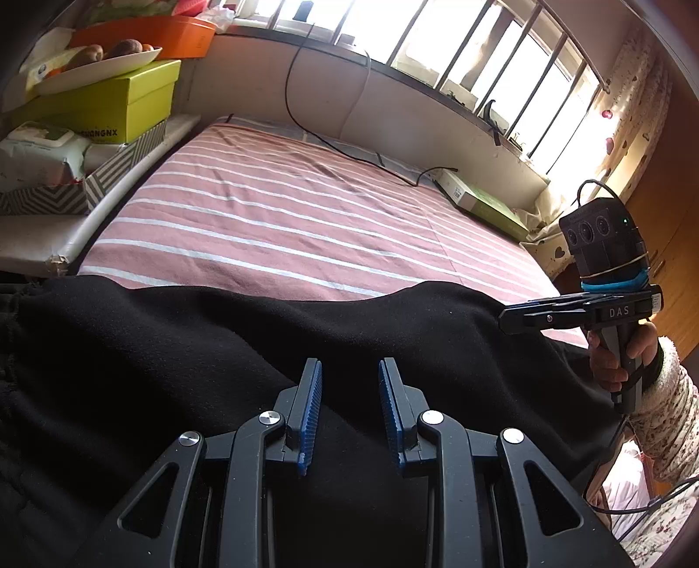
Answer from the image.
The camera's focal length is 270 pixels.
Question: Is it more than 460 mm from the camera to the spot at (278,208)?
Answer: No.

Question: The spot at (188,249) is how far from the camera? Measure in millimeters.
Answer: It's 175 mm away.

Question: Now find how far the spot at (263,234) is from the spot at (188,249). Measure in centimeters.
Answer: My estimate is 6.8 cm.

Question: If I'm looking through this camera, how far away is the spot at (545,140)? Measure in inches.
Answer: Close to 24.0 in.

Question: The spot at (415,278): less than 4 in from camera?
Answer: No.

